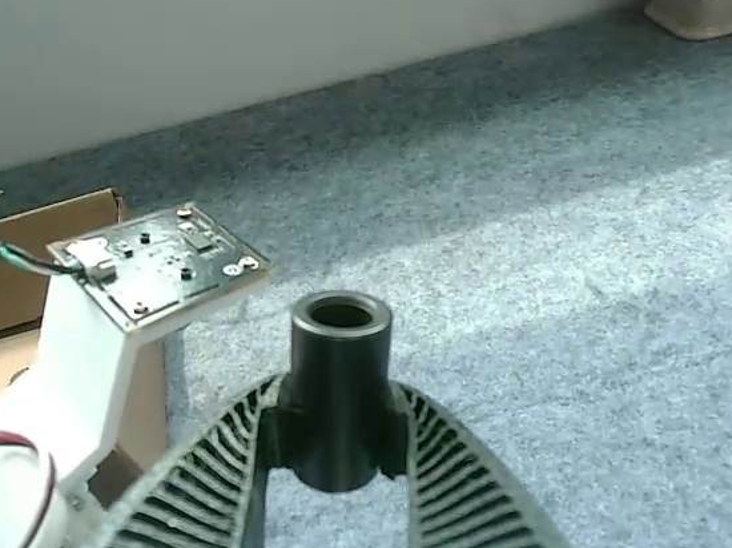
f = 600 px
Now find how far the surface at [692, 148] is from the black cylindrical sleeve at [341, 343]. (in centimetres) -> Best guess: 31.6 cm.
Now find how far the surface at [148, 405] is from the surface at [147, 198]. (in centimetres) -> Best guess: 18.0 cm.
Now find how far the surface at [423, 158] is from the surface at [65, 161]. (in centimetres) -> Best guess: 26.2 cm.
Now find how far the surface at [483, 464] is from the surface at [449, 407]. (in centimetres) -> Best guess: 15.5 cm.
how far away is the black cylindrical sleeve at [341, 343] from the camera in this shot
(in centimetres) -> Somewhere near 10.1 cm.
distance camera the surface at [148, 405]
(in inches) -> 9.9 in, roughly.
